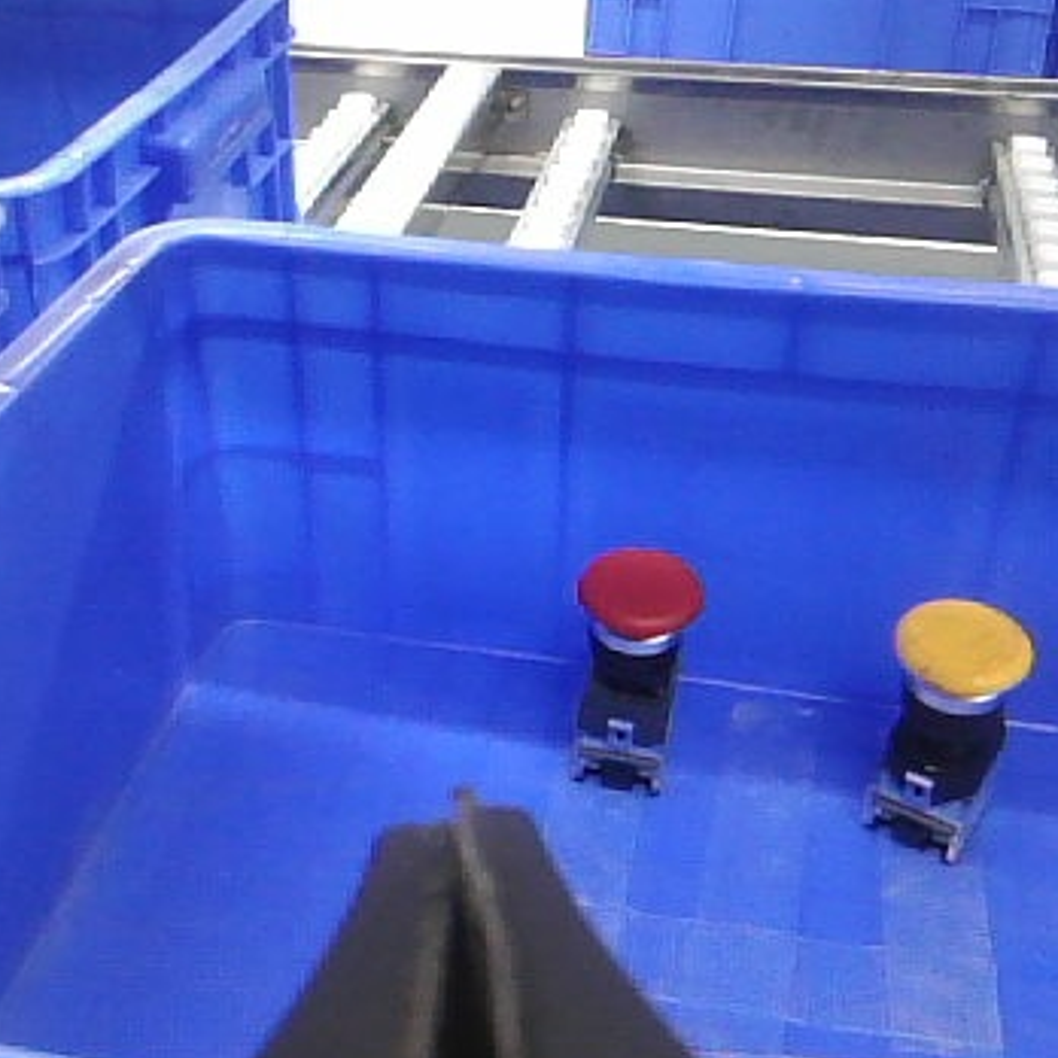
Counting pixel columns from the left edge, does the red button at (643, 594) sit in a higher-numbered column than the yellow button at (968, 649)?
no
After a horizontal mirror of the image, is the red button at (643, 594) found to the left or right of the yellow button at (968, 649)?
right
